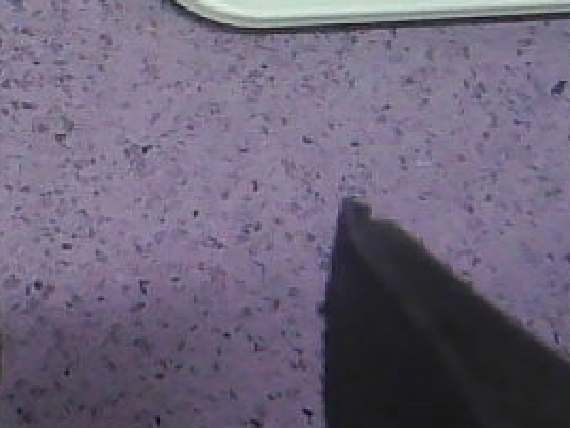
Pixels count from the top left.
**Give me the depth of the spot at pixel (381,307).
A: 8.2 in B: 4.1 in**
B

**Give me the depth of the spot at pixel (24,3).
A: 11.0 in B: 31.2 in C: 18.6 in**
A

**Give me the depth of the spot at pixel (430,288).
A: 4.0 in B: 1.1 in C: 2.1 in D: 7.6 in**
A

**Give me the depth of the spot at pixel (171,141).
A: 10.9 in B: 5.4 in**
A

**Give me the depth of the spot at pixel (434,116).
A: 12.0 in B: 7.4 in**
A

**Give me the depth of the spot at pixel (449,303).
A: 6.4 in B: 2.4 in C: 3.9 in D: 1.5 in**
C

**From this vantage point, how far off is the spot at pixel (439,45)?
A: 12.4 in B: 23.7 in**
A

